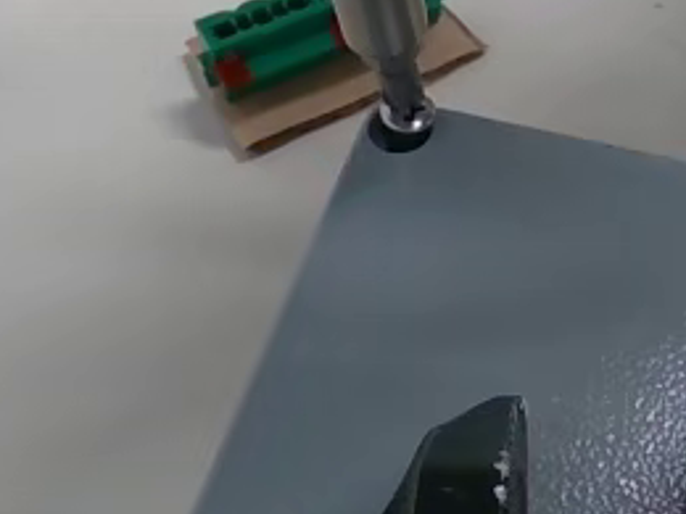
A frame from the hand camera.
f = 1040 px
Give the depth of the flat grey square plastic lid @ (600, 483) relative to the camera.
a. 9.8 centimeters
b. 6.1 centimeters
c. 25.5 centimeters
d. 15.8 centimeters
a. 9.8 centimeters
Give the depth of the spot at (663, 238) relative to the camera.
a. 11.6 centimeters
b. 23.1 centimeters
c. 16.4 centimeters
a. 11.6 centimeters
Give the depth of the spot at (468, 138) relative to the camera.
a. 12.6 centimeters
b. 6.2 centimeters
a. 12.6 centimeters
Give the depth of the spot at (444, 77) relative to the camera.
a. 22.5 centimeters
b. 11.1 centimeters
a. 22.5 centimeters
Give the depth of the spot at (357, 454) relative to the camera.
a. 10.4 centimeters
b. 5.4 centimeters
a. 10.4 centimeters
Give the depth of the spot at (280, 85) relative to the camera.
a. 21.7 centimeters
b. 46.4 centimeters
a. 21.7 centimeters
